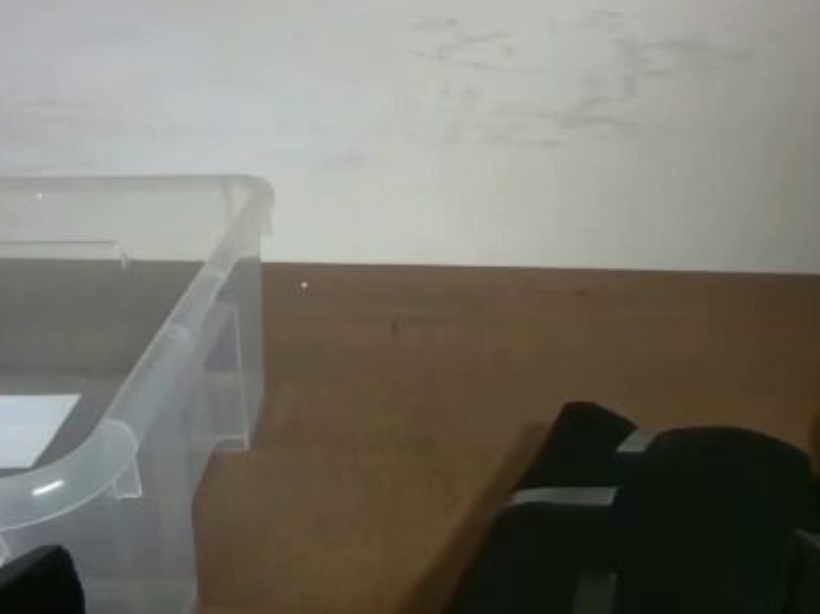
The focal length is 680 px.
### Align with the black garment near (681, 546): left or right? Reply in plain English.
To grasp the black garment near (681, 546), the jaws have to slide right.

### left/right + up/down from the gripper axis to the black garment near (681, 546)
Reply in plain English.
In the end effector's frame, pointing the fingers straight at the black garment near (681, 546) calls for a shift of 0.11 m right and 0.11 m down.

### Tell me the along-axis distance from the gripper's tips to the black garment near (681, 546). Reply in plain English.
Measured along the approach axis, the fingertips are short of the black garment near (681, 546) by 0.13 m.

